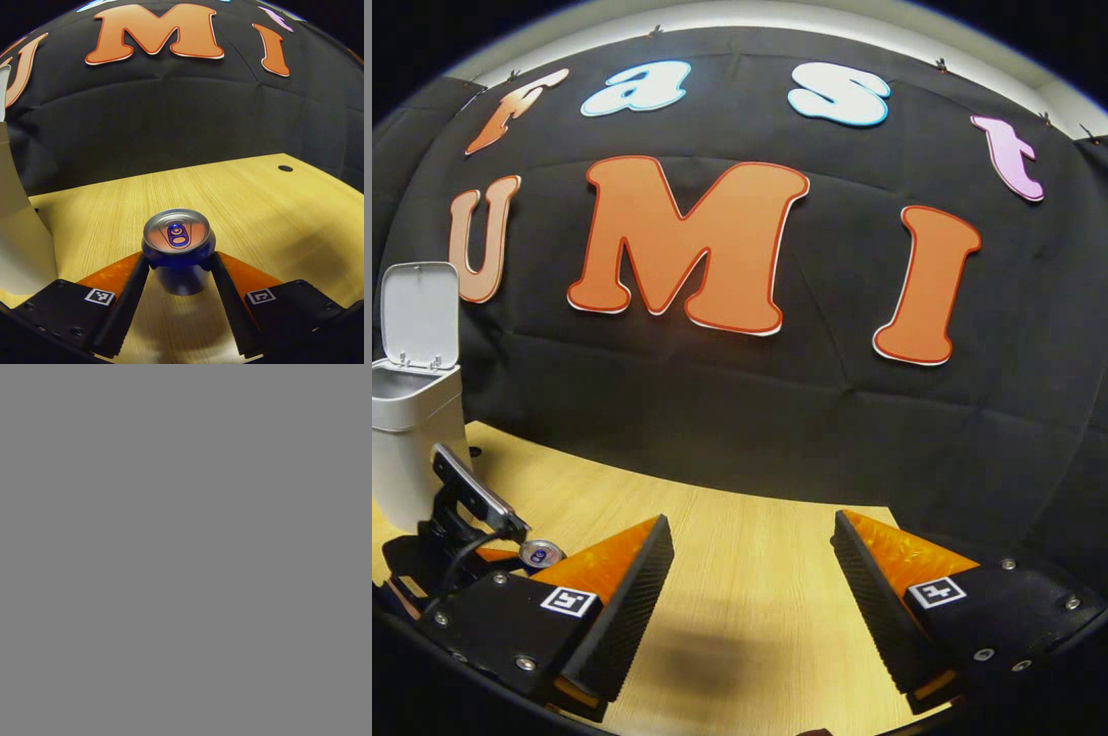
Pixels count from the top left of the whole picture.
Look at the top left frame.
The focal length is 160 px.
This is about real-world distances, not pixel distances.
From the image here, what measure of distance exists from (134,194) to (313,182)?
1.865 feet

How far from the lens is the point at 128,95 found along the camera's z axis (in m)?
0.343

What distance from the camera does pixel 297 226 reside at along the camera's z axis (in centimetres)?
25.8

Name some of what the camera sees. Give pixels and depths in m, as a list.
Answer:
- worktop (259,202): 0.349 m
- pop can (177,241): 0.107 m

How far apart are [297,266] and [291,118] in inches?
24.14

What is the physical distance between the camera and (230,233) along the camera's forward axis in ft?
0.903

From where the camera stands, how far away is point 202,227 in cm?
11.6

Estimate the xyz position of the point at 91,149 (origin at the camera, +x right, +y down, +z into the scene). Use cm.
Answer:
(-26.2, -10.9, 40.8)

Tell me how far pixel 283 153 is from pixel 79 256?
0.813 m

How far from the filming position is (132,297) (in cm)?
7.2

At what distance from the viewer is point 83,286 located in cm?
6.0

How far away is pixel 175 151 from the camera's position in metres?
0.501

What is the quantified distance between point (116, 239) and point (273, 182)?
1.458 ft

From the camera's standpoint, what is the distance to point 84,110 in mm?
329

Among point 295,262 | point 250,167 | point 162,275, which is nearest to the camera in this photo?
point 162,275

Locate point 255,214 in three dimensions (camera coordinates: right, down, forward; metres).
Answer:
(0.156, 0.079, 0.312)

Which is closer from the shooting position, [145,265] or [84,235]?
[145,265]

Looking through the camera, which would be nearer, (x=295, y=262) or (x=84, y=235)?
(x=295, y=262)
